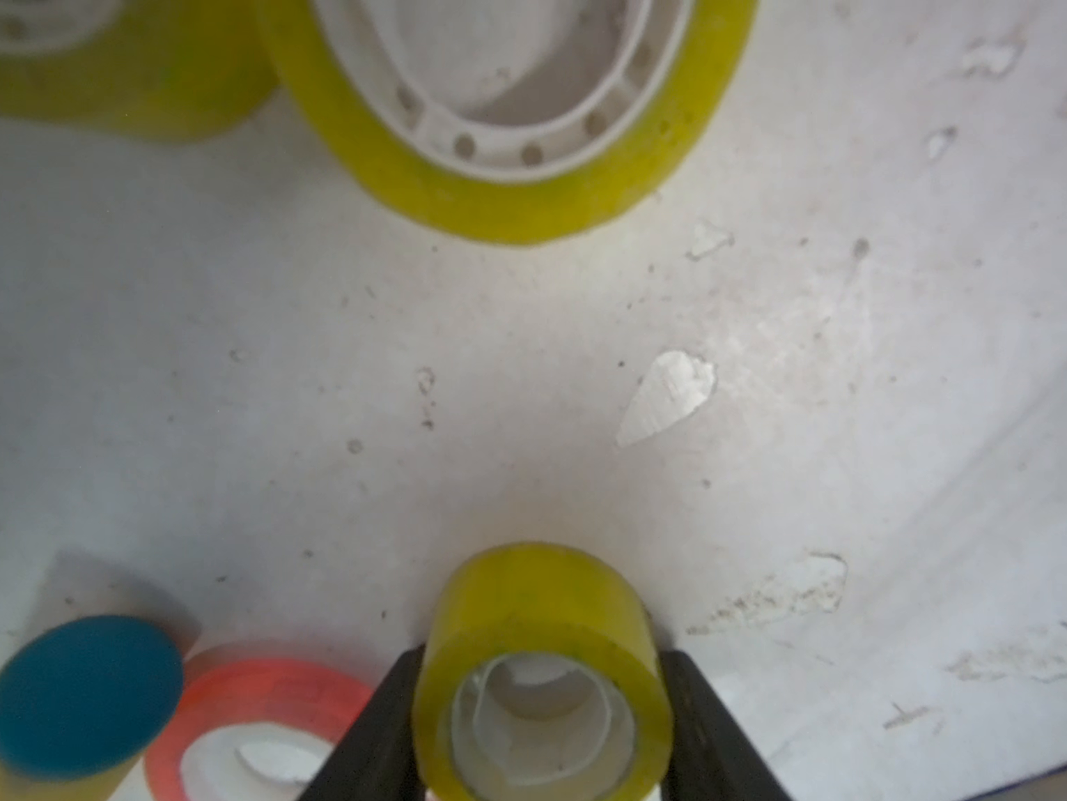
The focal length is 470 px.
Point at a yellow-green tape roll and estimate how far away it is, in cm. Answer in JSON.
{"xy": [540, 707], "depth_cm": 9.6}
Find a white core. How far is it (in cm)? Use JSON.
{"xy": [507, 85], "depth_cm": 6.0}
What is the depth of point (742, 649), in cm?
9.6
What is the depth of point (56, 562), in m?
0.089
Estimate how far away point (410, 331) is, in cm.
7.3
